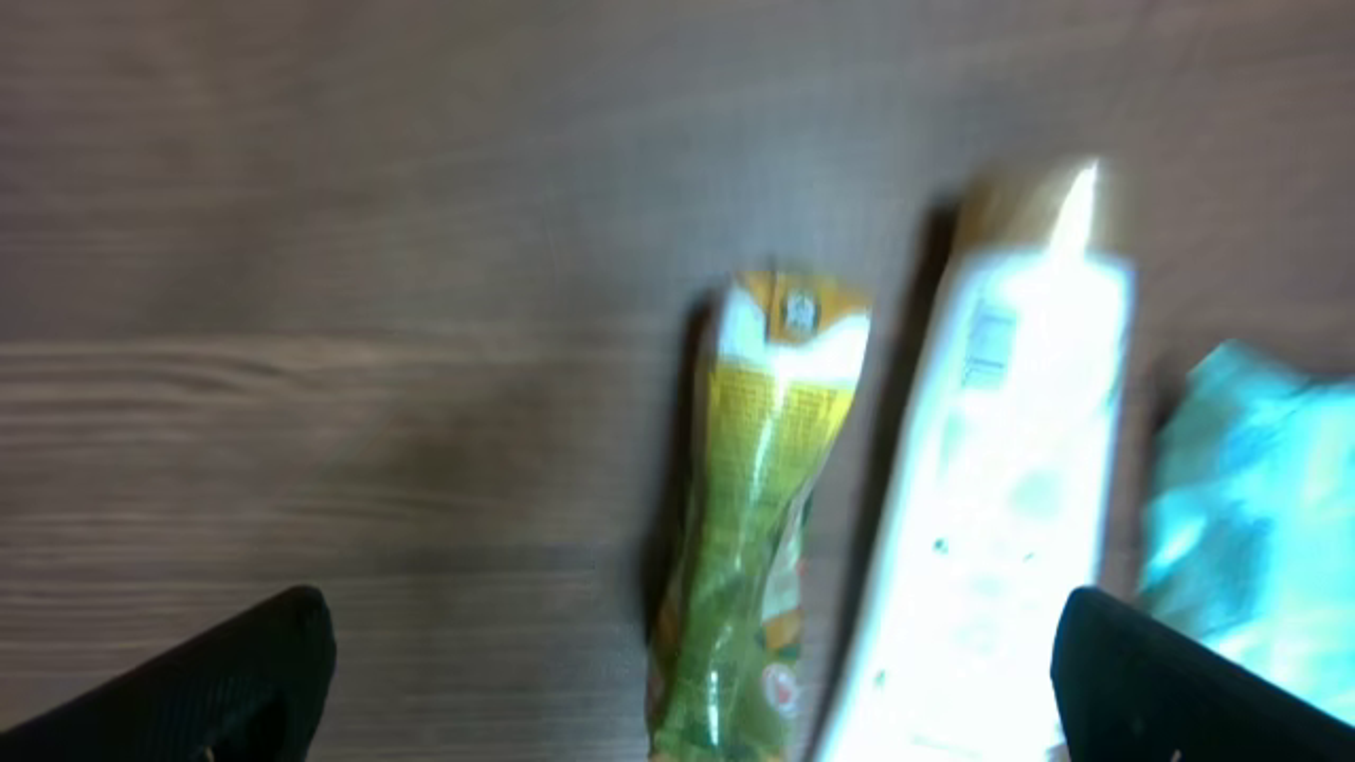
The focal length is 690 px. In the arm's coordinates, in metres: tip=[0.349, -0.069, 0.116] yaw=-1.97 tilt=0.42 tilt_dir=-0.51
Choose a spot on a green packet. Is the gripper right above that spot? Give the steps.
Green packet: pixel (784, 352)
Spot straight below the gripper: (657, 469)
Gap right in the image ≈ 0.029 m
Gap up in the image ≈ 0.038 m
Image right, in the arm's axes = (cos(yaw), sin(yaw)) = (cos(-1.97), sin(-1.97)) = (-0.389, -0.921)
Image up, in the arm's axes = (-sin(yaw), cos(yaw)) = (0.921, -0.389)
Move = gap right × image right + gap up × image up = 0.029 × (-0.389, -0.921) + 0.038 × (0.921, -0.389) = (0.024, -0.041) m
Goal = tip + move = (0.349, -0.069) + (0.024, -0.041) = (0.373, -0.110) m
Length of the move = √(0.024² + (-0.041)²) = 0.048 m
Lined up (within 0.02 m)? 0.048 ≥ 0.02, so no
